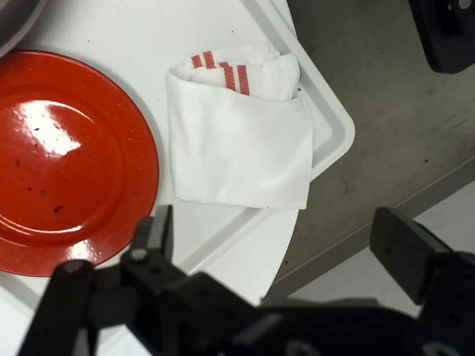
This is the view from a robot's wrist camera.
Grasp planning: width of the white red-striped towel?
approximately 168 mm

